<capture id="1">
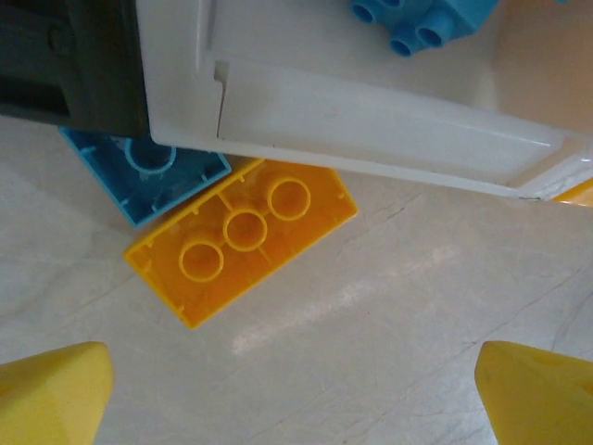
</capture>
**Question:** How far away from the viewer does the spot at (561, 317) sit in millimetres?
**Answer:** Approximately 177 mm.

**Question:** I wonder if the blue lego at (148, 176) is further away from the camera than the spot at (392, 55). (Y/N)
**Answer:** N.

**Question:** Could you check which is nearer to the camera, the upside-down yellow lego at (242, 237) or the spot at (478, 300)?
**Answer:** The upside-down yellow lego at (242, 237).

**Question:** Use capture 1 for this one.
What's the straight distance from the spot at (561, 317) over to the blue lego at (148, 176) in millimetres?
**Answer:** Approximately 197 mm.

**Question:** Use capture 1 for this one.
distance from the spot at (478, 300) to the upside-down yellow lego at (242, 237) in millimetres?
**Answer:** Approximately 116 mm.

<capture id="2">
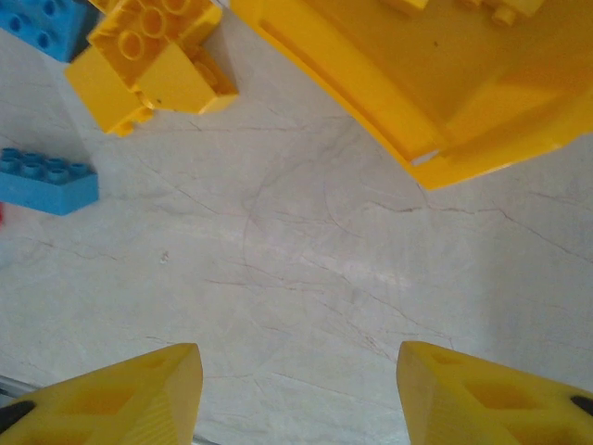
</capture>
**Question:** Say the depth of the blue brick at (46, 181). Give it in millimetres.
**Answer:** Approximately 204 mm.

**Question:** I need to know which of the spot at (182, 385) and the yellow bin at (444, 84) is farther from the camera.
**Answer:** The yellow bin at (444, 84).

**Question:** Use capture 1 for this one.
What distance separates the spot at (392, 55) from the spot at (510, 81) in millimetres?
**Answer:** Approximately 41 mm.

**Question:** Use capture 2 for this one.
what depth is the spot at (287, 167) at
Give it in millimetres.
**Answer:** Approximately 205 mm.

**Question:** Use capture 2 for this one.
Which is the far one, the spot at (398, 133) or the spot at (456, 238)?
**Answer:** The spot at (456, 238).

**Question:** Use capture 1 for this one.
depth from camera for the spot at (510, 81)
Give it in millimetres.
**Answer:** Approximately 123 mm.

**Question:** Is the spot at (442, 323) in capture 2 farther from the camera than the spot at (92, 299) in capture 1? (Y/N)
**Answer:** Y.

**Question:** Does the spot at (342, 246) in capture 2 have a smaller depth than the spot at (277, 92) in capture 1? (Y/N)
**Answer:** N.

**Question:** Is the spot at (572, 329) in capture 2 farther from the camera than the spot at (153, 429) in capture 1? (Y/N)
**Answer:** Y.

